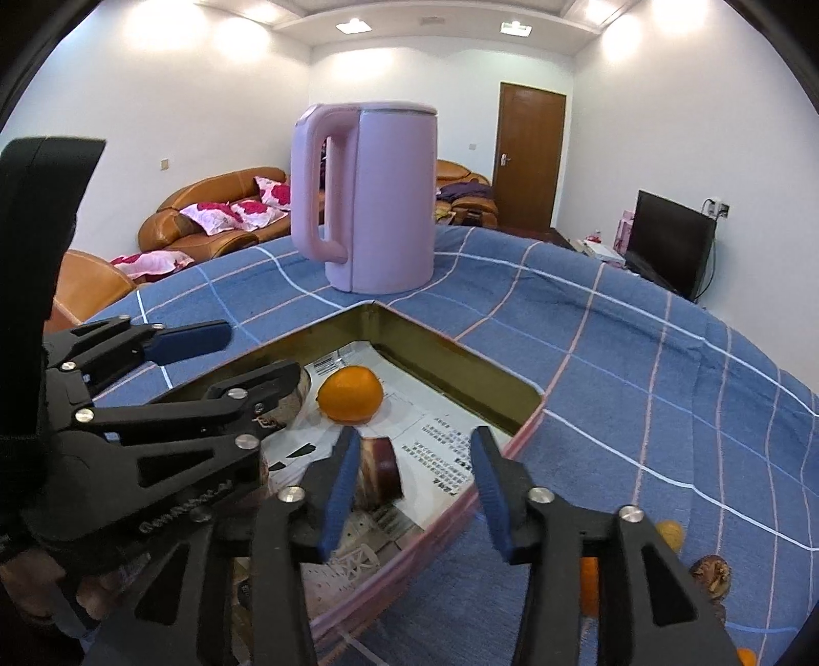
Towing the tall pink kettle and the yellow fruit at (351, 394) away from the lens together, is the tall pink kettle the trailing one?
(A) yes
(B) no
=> B
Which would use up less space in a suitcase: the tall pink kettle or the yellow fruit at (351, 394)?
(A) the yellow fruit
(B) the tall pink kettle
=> A
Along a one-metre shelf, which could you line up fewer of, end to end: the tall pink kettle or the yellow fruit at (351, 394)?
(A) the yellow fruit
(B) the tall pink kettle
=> B
